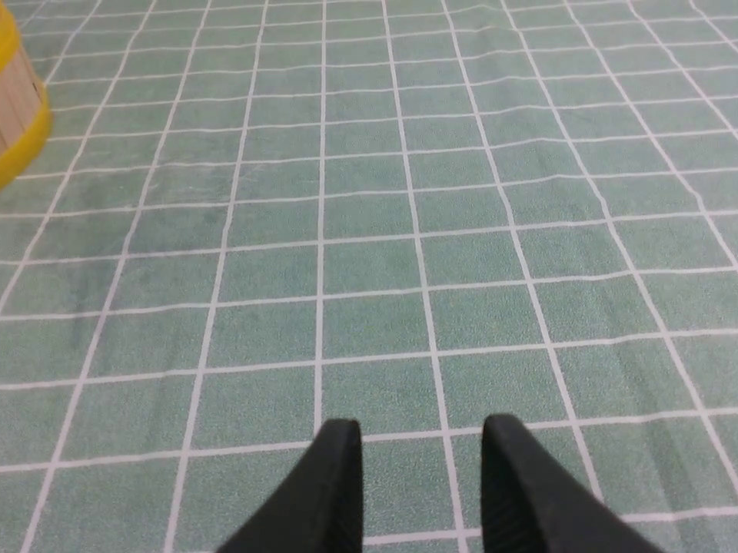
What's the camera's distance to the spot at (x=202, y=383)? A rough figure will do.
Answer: Roughly 11in.
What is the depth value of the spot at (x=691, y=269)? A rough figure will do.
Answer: Roughly 12in.
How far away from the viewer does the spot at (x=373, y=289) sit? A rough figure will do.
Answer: Roughly 12in.
